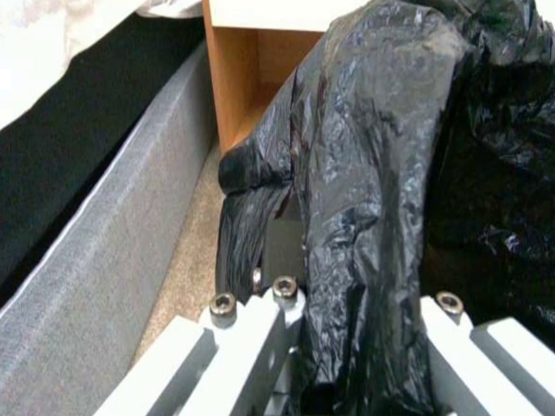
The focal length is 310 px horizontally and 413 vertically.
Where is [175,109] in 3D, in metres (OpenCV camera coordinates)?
(-0.191, -0.139, 0.586)

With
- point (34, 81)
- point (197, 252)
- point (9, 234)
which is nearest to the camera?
point (34, 81)

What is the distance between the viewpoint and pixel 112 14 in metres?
0.35

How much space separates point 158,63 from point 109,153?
0.569 feet

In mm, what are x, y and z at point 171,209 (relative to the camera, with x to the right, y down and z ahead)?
(-196, 3, 577)

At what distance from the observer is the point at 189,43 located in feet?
2.28

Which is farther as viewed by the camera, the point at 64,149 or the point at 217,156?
the point at 217,156

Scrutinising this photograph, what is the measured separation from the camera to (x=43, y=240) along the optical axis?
37.0 cm

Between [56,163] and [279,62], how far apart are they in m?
0.60

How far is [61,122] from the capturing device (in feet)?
1.22

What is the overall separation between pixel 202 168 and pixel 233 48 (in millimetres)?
220

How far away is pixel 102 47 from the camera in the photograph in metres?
0.42

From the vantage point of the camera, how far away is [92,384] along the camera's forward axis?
0.39 metres

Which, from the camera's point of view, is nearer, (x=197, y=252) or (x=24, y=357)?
(x=24, y=357)

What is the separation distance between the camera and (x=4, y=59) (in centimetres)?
24.9

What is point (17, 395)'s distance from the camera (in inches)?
11.58

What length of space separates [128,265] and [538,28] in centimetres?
47.0

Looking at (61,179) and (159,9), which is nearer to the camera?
(61,179)

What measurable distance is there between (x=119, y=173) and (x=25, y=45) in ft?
0.66

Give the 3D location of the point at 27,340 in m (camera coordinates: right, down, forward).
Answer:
(-0.244, 0.097, 0.303)

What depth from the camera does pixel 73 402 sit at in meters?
0.36

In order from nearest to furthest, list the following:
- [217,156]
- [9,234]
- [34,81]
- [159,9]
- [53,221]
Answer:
[34,81], [9,234], [53,221], [159,9], [217,156]

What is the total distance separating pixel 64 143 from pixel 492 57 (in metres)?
0.43
